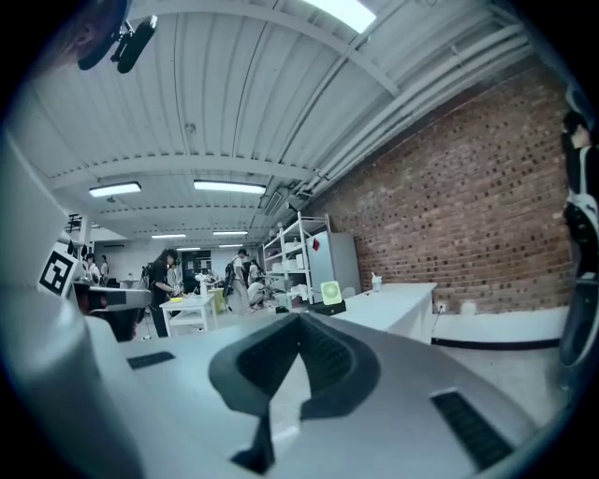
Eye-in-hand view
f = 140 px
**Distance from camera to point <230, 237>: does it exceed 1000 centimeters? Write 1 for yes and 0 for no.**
0

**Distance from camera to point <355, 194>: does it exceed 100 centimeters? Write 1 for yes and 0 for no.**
1

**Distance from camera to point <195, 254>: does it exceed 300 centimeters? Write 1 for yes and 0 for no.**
1

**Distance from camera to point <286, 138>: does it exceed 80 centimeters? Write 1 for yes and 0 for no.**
1

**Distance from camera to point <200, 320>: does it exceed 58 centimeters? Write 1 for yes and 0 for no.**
1

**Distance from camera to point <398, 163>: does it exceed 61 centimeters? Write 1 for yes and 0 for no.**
1

